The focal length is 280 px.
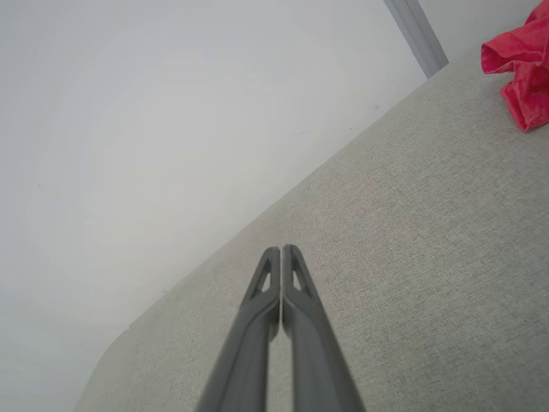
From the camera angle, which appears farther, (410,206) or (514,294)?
(410,206)

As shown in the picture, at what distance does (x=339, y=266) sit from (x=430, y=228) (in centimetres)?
8.0

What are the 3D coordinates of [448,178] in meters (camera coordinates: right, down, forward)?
(0.139, -0.022, 0.225)

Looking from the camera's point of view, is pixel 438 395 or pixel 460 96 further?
pixel 460 96

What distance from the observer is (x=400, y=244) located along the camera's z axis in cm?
21.9

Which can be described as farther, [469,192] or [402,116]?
[402,116]

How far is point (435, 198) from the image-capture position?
0.22 metres

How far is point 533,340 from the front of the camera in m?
0.13

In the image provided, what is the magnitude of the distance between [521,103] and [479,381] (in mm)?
188

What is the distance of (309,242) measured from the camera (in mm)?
302

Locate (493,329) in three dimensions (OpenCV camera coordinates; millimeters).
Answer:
(117, 66, 148)

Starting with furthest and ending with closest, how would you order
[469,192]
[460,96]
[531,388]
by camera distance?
[460,96] > [469,192] > [531,388]

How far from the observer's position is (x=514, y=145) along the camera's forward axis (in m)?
0.20

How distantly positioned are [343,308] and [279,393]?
80 millimetres

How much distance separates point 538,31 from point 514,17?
19.5cm

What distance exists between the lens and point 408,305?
7.36 inches

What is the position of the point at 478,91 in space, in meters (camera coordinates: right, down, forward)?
(0.195, -0.109, 0.263)

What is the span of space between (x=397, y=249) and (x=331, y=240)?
71 millimetres

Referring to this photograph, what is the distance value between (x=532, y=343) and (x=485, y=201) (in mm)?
93

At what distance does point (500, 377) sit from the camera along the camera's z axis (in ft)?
0.45

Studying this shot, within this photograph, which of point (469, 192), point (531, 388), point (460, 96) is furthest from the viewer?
point (460, 96)

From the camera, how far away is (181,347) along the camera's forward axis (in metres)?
0.36

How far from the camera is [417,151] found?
0.27 meters
